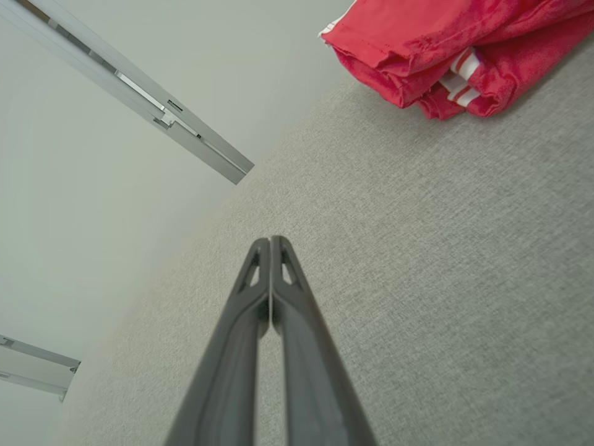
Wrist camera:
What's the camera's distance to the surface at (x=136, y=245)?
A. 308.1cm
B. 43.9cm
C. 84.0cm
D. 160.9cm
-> C. 84.0cm
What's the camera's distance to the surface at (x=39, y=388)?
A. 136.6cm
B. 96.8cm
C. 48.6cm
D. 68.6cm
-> B. 96.8cm
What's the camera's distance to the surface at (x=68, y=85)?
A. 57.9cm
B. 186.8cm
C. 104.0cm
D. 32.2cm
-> A. 57.9cm
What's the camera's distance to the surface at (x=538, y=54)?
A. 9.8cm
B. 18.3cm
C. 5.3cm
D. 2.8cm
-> B. 18.3cm
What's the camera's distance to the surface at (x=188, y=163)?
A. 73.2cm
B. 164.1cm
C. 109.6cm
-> A. 73.2cm
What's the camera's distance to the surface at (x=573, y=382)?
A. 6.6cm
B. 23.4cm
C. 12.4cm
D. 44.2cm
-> C. 12.4cm
